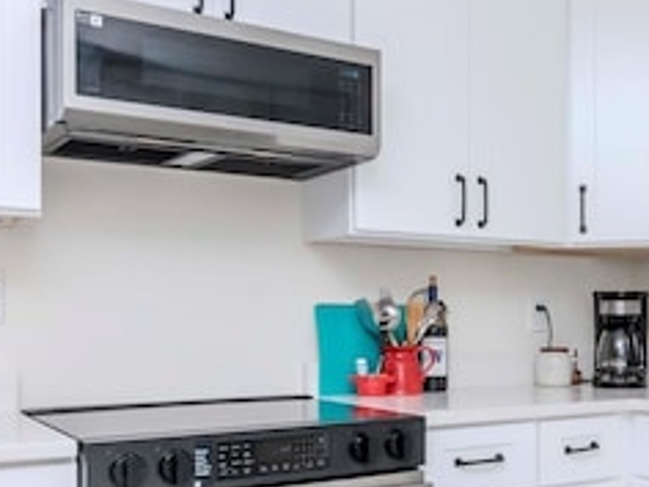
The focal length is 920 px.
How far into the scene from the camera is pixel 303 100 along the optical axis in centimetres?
225

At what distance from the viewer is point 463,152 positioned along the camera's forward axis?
268 centimetres

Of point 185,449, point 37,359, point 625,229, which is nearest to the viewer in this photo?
point 185,449

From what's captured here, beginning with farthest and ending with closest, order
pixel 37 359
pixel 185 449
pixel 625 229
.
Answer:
pixel 625 229
pixel 37 359
pixel 185 449

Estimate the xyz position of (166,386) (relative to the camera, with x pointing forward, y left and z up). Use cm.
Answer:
(253, 42, -39)

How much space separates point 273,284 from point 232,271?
13cm

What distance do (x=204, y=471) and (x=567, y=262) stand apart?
1.80 meters

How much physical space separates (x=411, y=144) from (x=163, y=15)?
2.60ft

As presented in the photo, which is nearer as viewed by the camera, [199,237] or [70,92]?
[70,92]

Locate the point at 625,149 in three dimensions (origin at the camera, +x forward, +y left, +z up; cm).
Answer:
(284, -96, 30)

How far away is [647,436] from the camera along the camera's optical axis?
2464mm

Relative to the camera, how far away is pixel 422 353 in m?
2.75

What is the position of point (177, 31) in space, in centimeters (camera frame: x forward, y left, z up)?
(211, 31, 46)

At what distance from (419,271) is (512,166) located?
1.48 ft

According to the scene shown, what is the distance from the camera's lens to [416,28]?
103 inches

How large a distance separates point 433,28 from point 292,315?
36.0 inches

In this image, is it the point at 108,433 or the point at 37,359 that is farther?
the point at 37,359

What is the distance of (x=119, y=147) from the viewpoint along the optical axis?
2.30 metres

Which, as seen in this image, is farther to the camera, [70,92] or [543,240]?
[543,240]

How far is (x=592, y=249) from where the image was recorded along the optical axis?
293 cm

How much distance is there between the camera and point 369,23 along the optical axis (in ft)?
8.39

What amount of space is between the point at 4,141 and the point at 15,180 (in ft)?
0.28

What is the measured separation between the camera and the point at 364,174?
8.24 feet
